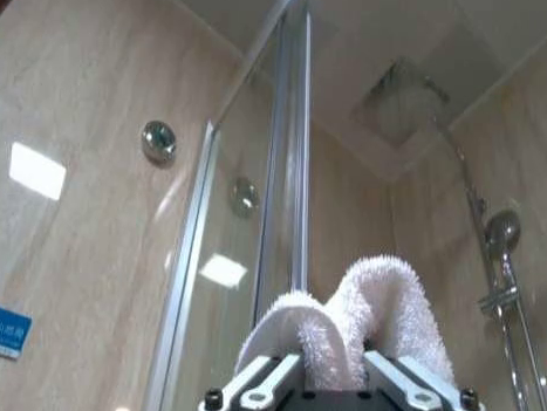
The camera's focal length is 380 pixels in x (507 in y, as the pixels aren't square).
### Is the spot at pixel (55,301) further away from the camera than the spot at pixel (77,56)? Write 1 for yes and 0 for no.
0

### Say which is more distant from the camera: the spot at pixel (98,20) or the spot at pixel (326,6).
The spot at pixel (98,20).

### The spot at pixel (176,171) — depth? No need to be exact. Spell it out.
One thousand eighty-one millimetres.

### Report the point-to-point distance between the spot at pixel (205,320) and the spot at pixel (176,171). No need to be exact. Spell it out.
Three hundred forty-nine millimetres.

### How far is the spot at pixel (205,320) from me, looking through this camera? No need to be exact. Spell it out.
Eight hundred eighty-five millimetres.

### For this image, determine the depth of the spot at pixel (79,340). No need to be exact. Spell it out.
Seven hundred ninety-two millimetres.

